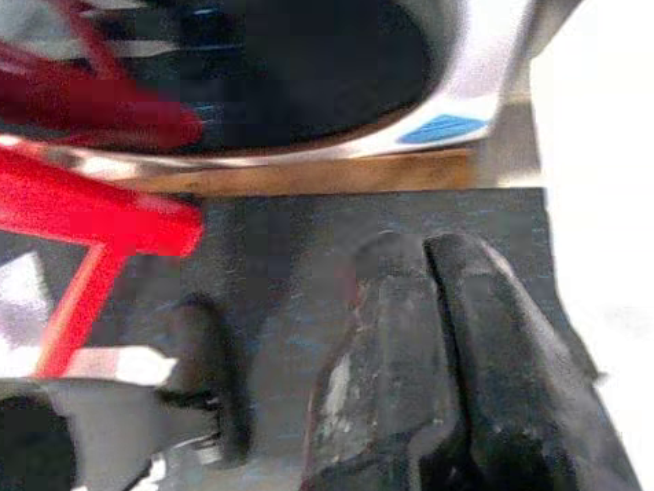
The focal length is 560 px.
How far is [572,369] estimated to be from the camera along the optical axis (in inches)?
2.48

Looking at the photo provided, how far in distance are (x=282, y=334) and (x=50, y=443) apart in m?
0.356

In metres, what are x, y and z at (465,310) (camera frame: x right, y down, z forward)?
(0.017, 0.008, 0.066)

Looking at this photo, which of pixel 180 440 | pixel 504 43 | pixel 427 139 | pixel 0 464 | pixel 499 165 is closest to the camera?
pixel 0 464

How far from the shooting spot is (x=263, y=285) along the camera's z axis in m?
0.690

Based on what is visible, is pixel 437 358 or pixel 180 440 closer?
pixel 437 358

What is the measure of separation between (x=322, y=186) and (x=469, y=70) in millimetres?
309

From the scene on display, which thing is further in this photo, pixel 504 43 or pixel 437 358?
pixel 504 43

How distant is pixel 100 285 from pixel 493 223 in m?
0.449

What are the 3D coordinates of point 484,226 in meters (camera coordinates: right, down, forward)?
(0.183, -0.023, 0.639)

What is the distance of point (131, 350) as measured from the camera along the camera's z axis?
28.64 inches

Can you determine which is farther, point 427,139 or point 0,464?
point 427,139

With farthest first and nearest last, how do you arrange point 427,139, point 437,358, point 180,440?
point 427,139
point 180,440
point 437,358

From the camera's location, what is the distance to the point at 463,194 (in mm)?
648

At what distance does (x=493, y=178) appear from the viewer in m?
0.788

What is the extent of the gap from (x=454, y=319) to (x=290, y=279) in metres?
0.620

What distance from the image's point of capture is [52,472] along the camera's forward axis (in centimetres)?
33.5

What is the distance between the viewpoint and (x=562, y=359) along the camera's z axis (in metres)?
0.063

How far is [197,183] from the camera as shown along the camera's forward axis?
79.6 cm

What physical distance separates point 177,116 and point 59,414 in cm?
39.5

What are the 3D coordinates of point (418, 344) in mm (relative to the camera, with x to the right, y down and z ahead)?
(10, 11, 62)

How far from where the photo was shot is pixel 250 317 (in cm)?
69.1

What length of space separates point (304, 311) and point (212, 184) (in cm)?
24.2
